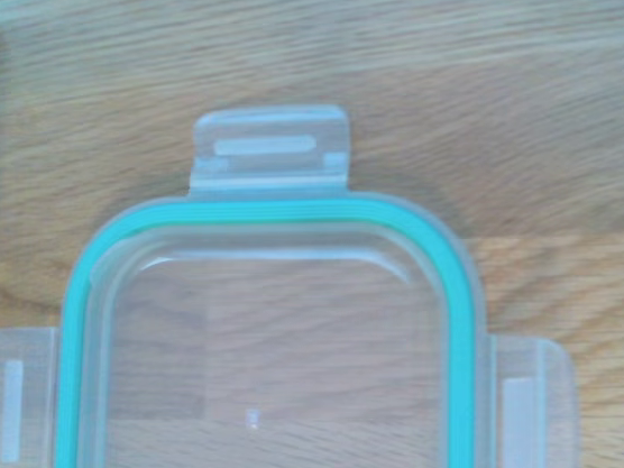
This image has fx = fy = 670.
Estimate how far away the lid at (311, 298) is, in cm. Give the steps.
Real span ≈ 12.5 cm
Edges: (66, 298), (473, 298)
Apparent span = 473 − 66 = 407 px
Depth = focal length × real span / apparent span = 670 × 12.5 / 407 = 20.6 cm
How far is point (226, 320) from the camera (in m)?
0.20
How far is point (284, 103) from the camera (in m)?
0.21
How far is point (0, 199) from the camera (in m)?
0.23
